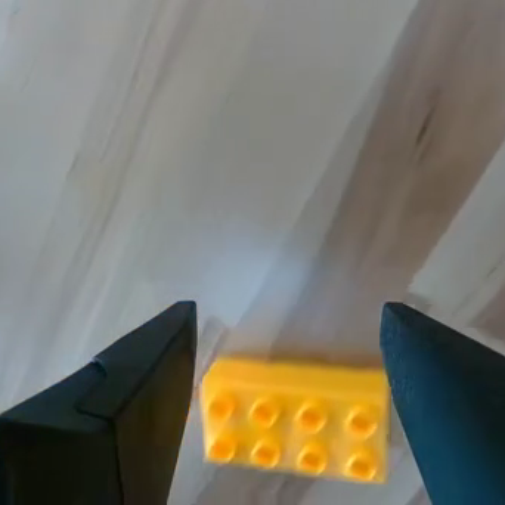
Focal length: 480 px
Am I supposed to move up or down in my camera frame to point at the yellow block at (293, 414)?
down
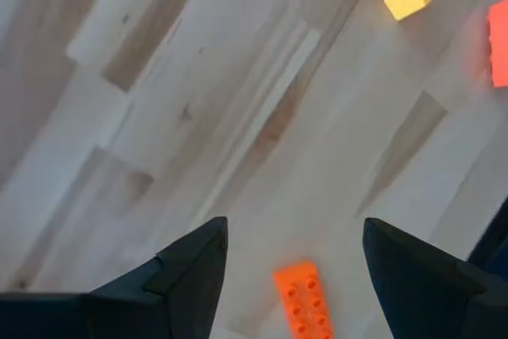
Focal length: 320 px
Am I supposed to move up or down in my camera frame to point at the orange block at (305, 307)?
down
